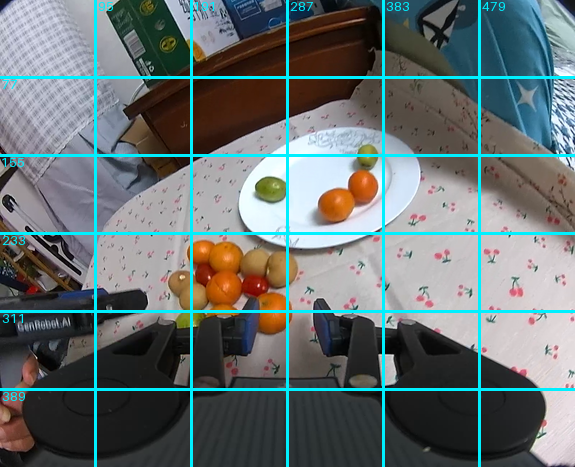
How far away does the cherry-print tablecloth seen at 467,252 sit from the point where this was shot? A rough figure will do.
18 cm.
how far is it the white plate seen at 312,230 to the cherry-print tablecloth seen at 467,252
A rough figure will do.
14 cm.
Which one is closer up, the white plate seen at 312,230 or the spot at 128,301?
The spot at 128,301.
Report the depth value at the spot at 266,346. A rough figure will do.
19 cm.
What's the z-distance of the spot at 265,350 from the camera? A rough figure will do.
19 cm.
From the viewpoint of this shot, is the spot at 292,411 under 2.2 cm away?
No.
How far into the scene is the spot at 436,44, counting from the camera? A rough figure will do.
19 cm.
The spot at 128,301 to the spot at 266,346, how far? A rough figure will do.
11 cm.
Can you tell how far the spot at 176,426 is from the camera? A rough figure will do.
4 cm.
